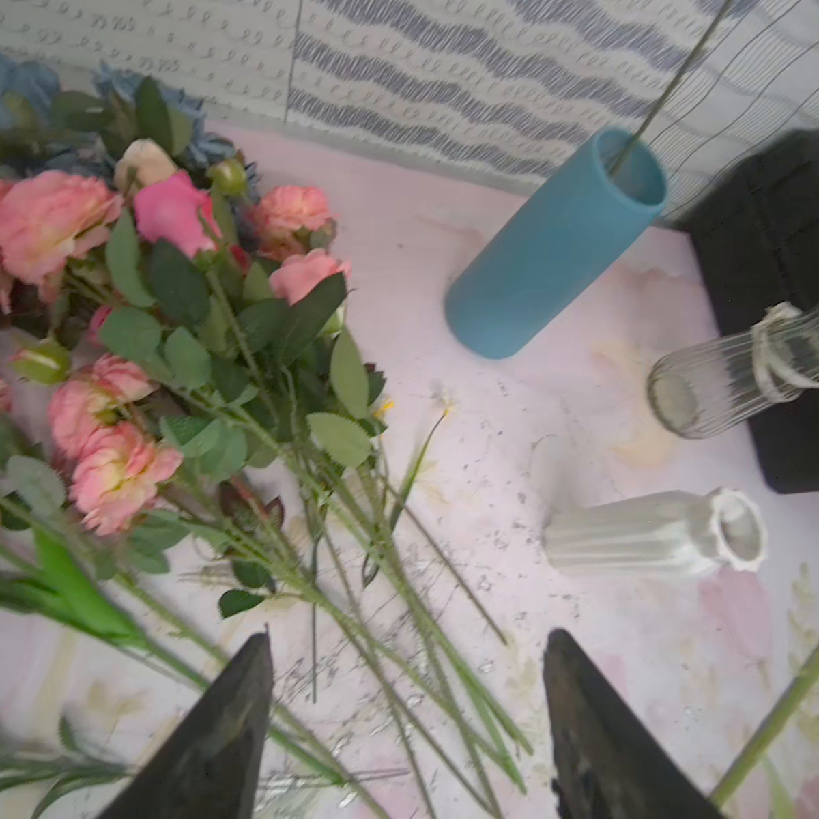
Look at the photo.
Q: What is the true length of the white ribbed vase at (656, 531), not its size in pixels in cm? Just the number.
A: 18.0
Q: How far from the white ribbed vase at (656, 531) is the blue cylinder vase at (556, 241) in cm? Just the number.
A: 21.3
